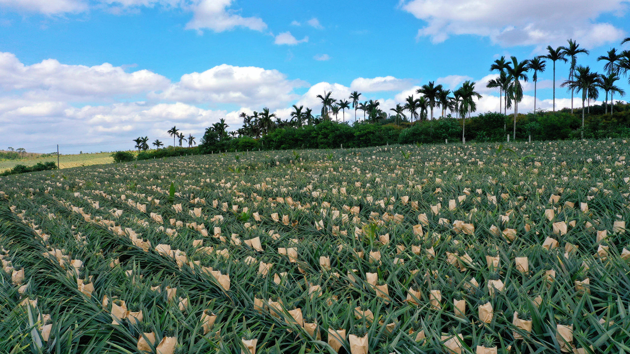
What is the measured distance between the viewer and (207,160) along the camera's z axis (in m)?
9.05

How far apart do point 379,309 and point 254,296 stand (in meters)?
0.56

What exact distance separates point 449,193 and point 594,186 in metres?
1.04

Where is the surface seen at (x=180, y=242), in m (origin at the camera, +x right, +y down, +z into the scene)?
(-0.85, 0.42, 1.96)

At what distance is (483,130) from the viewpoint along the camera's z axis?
27.9m

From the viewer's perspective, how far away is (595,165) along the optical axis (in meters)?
3.64

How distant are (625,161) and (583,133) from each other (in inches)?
837

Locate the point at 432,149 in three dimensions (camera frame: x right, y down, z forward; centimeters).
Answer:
(268, -63, 710)

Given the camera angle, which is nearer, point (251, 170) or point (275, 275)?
point (275, 275)

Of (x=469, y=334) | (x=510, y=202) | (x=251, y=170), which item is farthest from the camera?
(x=251, y=170)

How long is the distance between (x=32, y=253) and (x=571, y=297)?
3.00m

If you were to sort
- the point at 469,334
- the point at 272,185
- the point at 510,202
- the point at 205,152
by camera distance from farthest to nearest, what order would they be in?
the point at 205,152, the point at 272,185, the point at 510,202, the point at 469,334

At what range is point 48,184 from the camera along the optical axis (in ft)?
18.5

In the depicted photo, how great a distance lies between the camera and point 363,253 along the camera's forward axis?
157 cm

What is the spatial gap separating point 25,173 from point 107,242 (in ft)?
44.1

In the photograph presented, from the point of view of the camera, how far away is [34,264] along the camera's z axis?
202 centimetres

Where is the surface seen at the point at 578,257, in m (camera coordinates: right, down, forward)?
(1.25, 0.38, 1.47)

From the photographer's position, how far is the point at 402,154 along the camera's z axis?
6.20 m

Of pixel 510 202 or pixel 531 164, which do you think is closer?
pixel 510 202

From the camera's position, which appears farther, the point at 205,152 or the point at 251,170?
the point at 205,152

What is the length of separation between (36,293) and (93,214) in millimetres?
1516

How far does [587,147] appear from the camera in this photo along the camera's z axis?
561 centimetres

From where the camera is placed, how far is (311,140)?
101 feet
